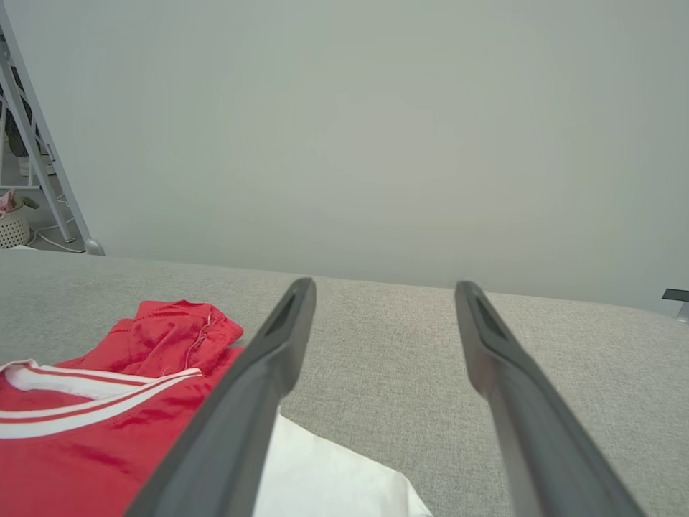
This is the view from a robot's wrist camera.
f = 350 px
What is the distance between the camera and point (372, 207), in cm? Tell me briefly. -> Point (372, 207) lies at roughly 58.7 centimetres from the camera.
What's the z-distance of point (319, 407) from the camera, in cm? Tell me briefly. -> Looking through the camera, point (319, 407) is about 25.9 centimetres away.
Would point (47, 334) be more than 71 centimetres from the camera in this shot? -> no
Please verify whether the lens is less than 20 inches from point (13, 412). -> yes
